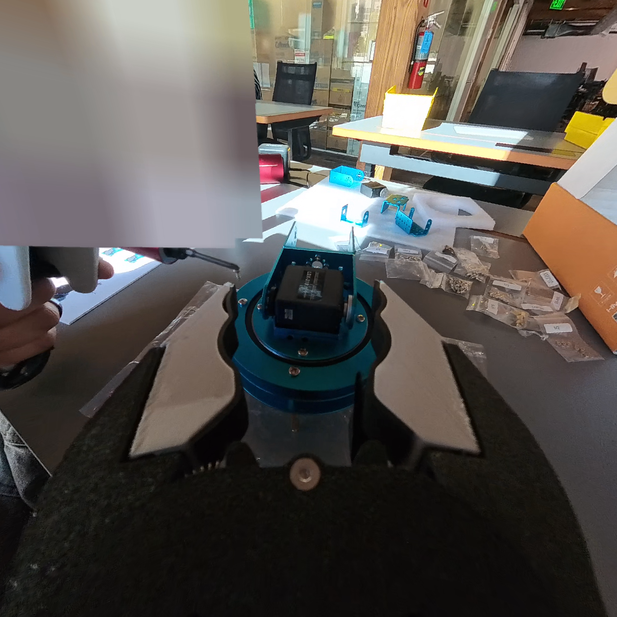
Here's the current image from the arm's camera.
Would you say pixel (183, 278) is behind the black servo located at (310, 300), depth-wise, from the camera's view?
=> Yes
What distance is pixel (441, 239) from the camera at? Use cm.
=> 42.7 centimetres or so.
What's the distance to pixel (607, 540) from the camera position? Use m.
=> The depth is 0.156 metres.
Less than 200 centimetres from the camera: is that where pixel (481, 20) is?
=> No
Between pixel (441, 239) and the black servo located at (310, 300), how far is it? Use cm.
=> Looks like 37.2 centimetres.
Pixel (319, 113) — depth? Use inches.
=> I'd estimate 69.3 inches.
